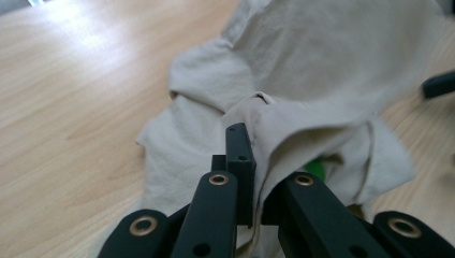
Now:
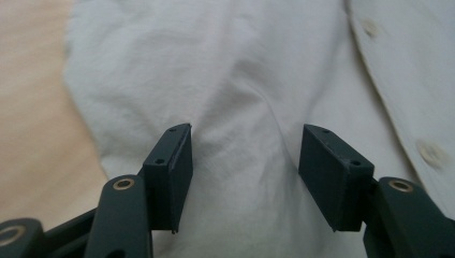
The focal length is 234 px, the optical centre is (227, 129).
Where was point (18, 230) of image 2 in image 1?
on the gripper
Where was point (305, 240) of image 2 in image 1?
out of view
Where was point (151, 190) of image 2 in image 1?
on the gripper
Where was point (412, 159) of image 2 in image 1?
out of view
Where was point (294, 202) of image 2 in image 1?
out of view
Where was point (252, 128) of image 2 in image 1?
out of view
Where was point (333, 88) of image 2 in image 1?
out of view
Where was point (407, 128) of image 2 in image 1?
out of view
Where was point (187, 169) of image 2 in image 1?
on the gripper
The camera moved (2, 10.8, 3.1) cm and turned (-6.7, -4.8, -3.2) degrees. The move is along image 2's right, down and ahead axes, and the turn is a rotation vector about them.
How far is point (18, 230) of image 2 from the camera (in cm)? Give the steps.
Match in image 1: it moves with the camera, so can't triangulate
Depth ≈ 5.2 cm
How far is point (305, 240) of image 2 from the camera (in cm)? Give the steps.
Match in image 1: out of view, so can't triangulate
Depth ≈ 8.6 cm
